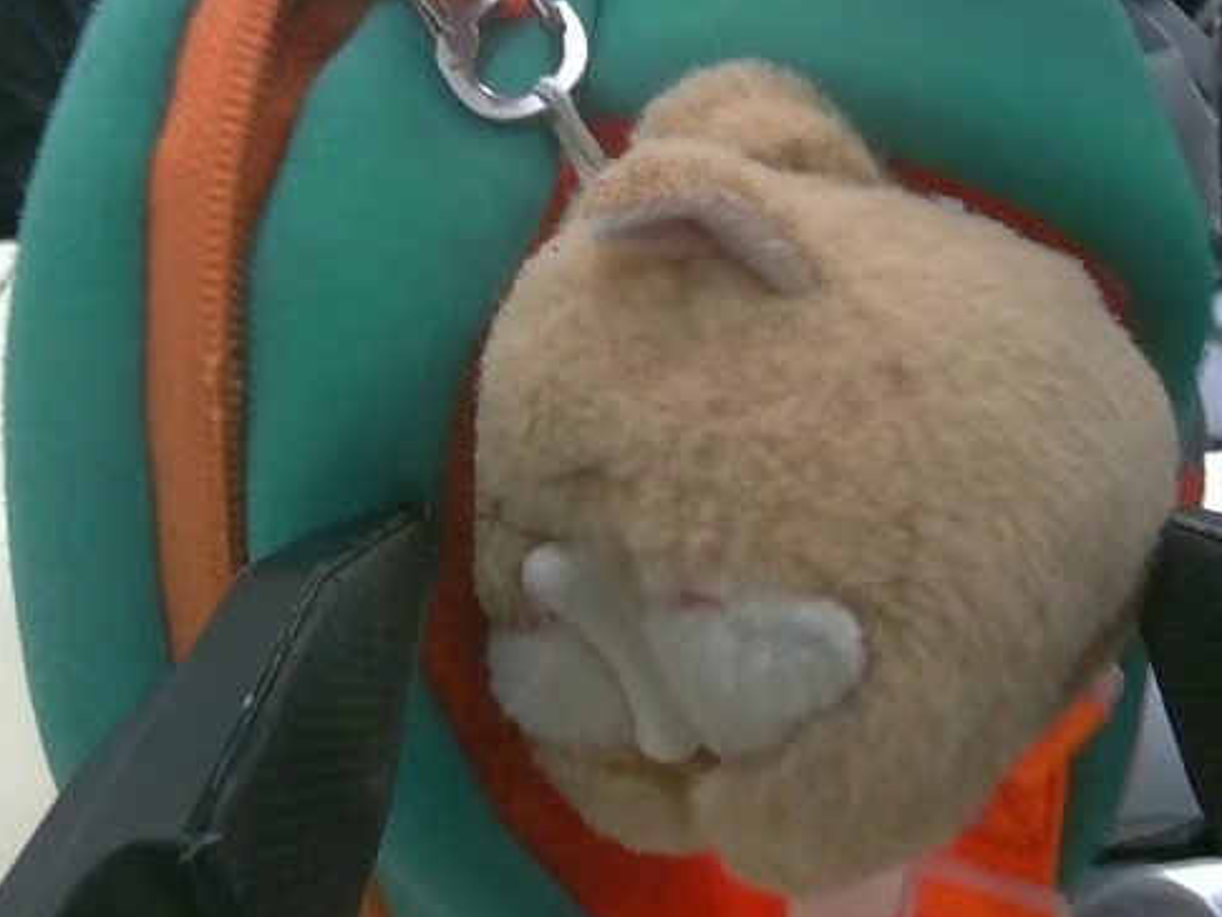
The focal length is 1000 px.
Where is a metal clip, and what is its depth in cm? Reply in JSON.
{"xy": [454, 26], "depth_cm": 9.9}
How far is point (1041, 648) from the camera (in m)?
0.082
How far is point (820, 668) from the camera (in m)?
0.081
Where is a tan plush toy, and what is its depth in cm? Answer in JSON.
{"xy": [825, 442], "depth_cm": 7.9}
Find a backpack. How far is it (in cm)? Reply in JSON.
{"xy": [275, 233], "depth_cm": 9.3}
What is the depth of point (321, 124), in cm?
9.5
